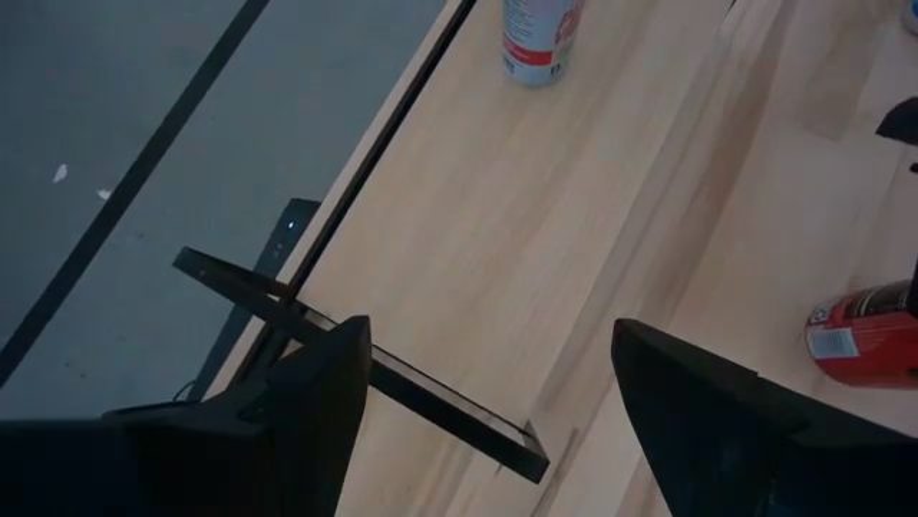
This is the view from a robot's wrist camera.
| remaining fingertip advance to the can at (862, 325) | 173 mm |
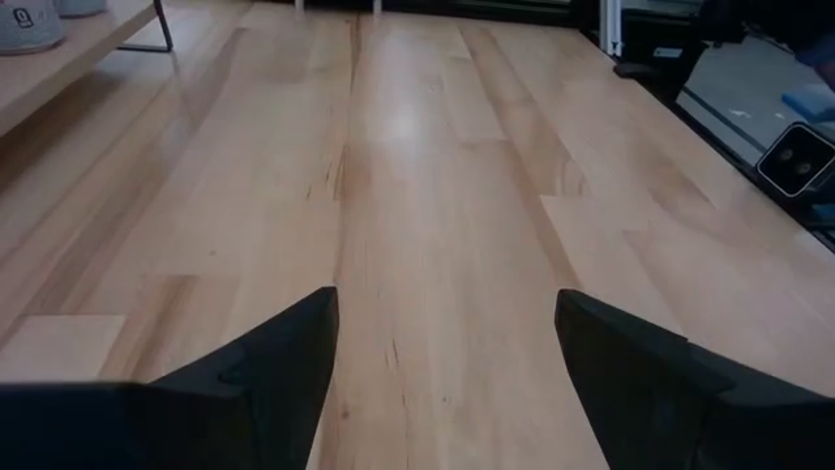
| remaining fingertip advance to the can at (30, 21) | 213 mm |
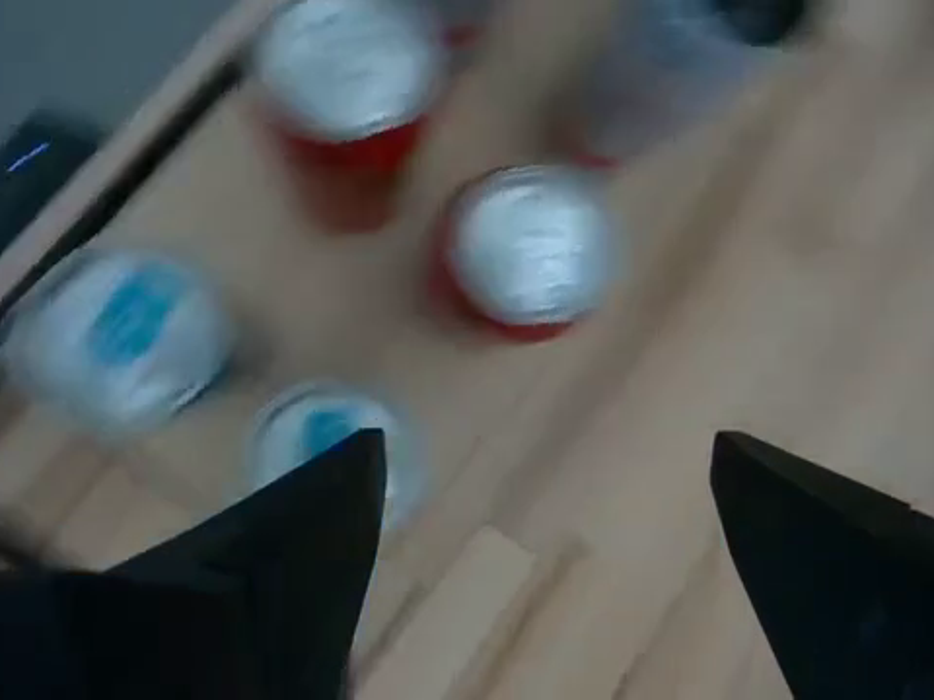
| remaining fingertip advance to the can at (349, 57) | 122 mm |
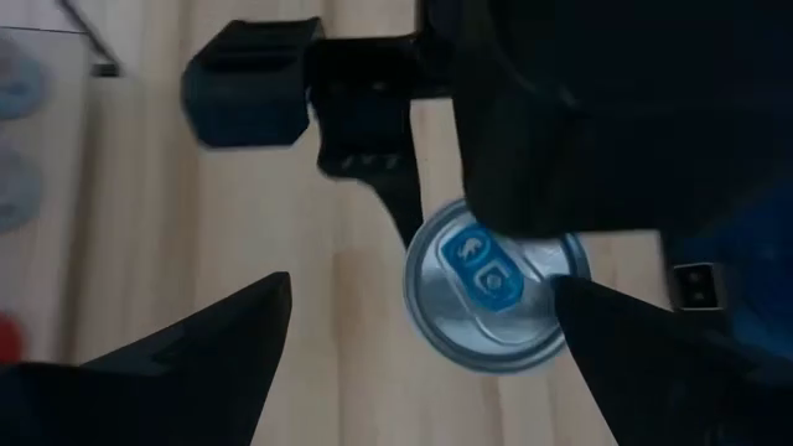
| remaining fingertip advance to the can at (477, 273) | 7 mm |
